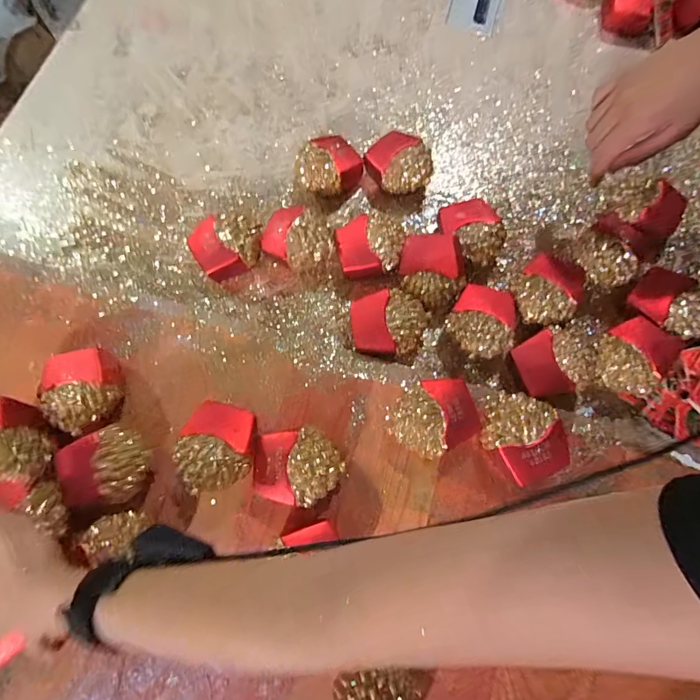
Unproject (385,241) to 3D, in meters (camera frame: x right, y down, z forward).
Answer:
(0.041, -0.124, 0.467)

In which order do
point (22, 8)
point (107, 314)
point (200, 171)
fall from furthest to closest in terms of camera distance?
1. point (22, 8)
2. point (200, 171)
3. point (107, 314)

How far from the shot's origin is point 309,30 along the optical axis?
2.052ft

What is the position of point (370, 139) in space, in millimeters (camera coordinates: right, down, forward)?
(29, -305, 591)

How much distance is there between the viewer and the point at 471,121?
58.6cm

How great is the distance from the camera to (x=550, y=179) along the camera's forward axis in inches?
21.18

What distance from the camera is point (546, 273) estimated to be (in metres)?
0.454

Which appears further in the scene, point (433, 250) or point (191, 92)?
point (191, 92)

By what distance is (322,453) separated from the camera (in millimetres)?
391

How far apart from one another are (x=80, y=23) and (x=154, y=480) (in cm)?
71.3

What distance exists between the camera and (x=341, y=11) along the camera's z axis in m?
0.630

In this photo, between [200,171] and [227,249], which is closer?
[227,249]

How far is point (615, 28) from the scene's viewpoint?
0.602 m

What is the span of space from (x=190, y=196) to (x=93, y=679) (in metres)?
0.535

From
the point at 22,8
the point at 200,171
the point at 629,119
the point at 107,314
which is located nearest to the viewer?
the point at 629,119

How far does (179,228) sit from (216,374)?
8.35 inches

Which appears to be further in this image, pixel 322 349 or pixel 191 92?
pixel 191 92

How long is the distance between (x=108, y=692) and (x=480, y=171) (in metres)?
0.713

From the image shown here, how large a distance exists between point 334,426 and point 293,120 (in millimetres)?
440

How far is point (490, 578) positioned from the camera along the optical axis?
0.179 meters

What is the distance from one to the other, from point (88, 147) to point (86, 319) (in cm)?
26.3

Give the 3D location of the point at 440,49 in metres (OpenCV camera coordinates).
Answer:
(0.134, -0.445, 0.606)

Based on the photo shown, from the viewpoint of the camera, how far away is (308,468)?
0.384m
